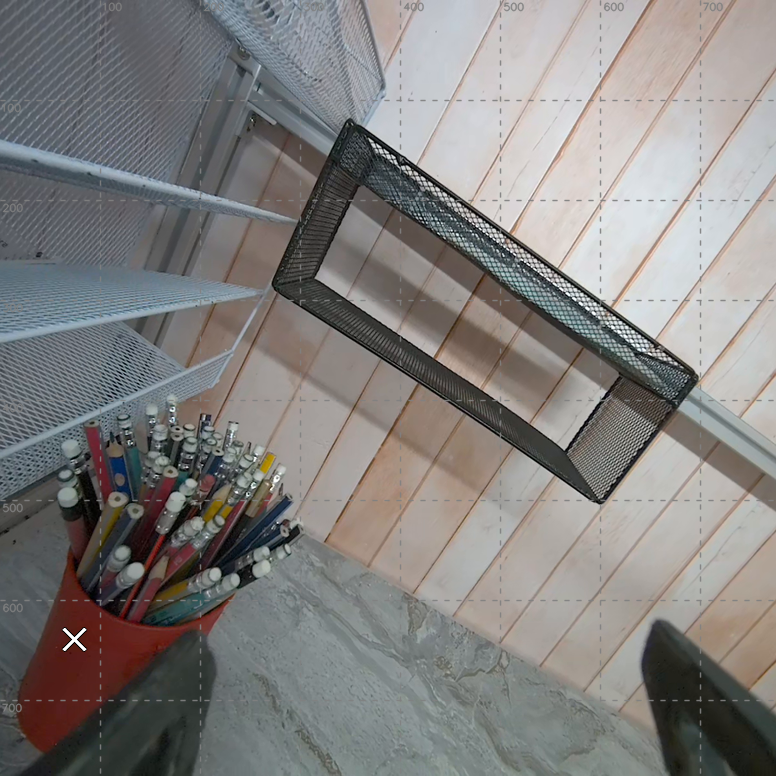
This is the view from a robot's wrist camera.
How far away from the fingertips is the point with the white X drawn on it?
Distance is 237 millimetres.

